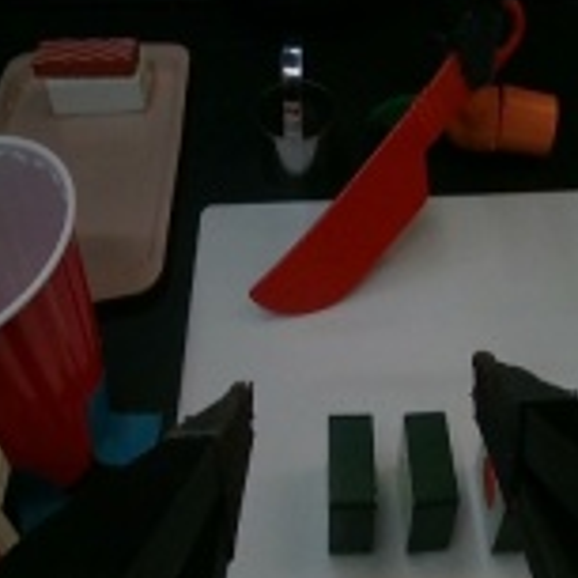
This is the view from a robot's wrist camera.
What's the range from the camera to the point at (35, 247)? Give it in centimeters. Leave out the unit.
30.7
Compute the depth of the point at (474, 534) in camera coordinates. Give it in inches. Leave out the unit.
10.6
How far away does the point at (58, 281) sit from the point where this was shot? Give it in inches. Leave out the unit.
10.0
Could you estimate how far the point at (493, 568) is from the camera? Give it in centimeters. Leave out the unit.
26.1
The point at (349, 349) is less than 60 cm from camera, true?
Yes.
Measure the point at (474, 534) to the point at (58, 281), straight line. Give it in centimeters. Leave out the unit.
20.2
